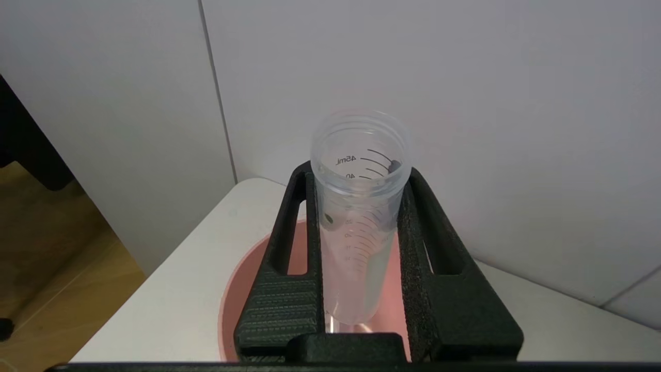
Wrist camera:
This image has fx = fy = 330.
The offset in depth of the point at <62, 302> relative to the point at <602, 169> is 88 cm.
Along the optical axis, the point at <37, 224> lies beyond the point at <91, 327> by 28 cm.
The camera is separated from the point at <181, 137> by 41 cm.
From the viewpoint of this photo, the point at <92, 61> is 38 cm away.
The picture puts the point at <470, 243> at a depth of 33 cm.
